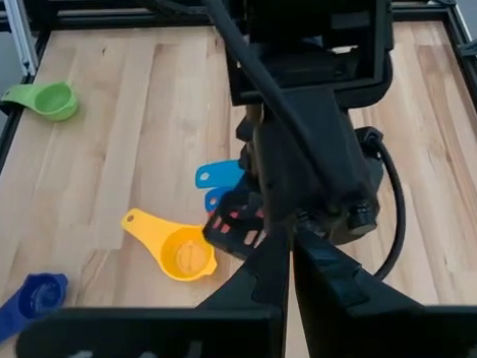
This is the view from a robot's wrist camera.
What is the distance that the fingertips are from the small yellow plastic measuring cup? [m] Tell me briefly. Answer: Approximately 0.333 m.
